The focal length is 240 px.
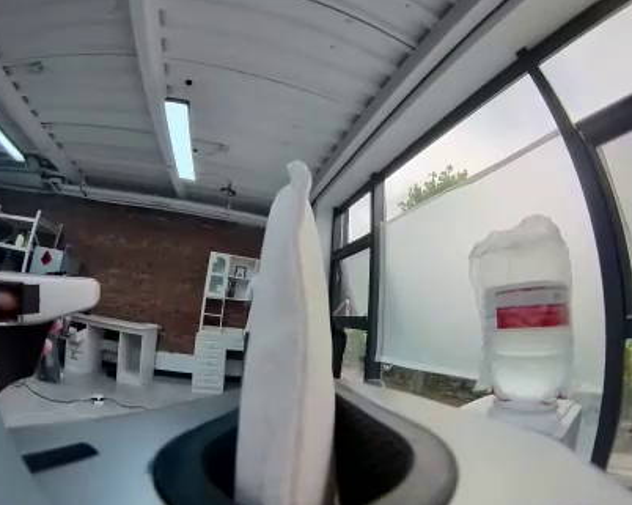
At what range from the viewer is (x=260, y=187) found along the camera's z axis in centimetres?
338.0

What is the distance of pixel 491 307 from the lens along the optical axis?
0.54m

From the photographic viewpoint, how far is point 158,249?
3.15 meters

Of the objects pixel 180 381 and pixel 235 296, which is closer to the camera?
pixel 180 381

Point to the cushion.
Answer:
[286, 328]

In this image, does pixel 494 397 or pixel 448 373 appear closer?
pixel 494 397

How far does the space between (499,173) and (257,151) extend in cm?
235.6

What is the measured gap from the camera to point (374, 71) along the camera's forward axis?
1.56m

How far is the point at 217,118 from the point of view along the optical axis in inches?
82.24

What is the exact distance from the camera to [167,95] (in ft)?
5.70

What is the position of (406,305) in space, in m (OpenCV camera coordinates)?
(0.720, 0.420, 1.779)

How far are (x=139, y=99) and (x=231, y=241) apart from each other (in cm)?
229.0

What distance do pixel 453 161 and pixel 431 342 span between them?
129.6cm

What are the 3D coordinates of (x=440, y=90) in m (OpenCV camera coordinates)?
(0.848, -1.113, 1.342)

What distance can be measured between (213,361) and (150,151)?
2755mm

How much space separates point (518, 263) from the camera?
48.8cm

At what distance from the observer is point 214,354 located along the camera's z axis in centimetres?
261.0

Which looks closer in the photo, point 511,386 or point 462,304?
point 511,386
